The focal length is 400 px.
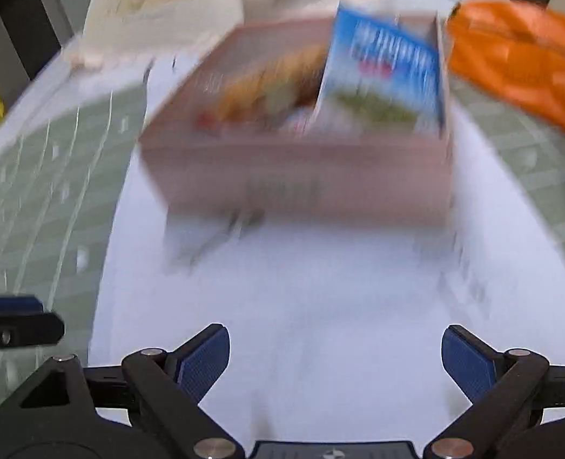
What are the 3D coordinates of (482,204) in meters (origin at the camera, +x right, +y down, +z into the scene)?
(0.122, -0.016, 0.226)

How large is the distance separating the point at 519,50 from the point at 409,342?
24.9 centimetres

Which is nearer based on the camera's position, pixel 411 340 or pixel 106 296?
pixel 411 340

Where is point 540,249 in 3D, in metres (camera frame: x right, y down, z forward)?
(0.145, 0.011, 0.195)

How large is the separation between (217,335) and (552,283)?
0.17 m

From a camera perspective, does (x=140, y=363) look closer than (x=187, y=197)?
Yes

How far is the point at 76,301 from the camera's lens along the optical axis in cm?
24.9

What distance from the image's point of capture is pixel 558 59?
0.23 metres

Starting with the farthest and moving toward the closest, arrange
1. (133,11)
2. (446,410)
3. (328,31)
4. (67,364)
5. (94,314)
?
(133,11)
(328,31)
(94,314)
(446,410)
(67,364)

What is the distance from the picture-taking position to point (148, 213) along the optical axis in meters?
0.29

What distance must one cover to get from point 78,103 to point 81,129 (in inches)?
4.70

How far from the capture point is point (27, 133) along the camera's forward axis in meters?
0.44

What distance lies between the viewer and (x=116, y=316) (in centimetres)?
23.2

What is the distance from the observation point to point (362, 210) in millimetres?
226

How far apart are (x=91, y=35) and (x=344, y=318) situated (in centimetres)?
63.4

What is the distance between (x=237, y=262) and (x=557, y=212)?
20.0 centimetres

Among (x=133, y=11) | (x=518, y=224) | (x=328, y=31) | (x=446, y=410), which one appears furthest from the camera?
(x=133, y=11)

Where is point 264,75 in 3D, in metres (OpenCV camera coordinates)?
(-0.013, -0.098, 0.246)

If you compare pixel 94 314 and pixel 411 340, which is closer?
pixel 411 340

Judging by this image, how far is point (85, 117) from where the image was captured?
1.372 ft

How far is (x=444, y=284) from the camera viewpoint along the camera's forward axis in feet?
0.65

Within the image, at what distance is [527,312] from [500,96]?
0.668 ft

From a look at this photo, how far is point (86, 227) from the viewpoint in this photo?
297 millimetres
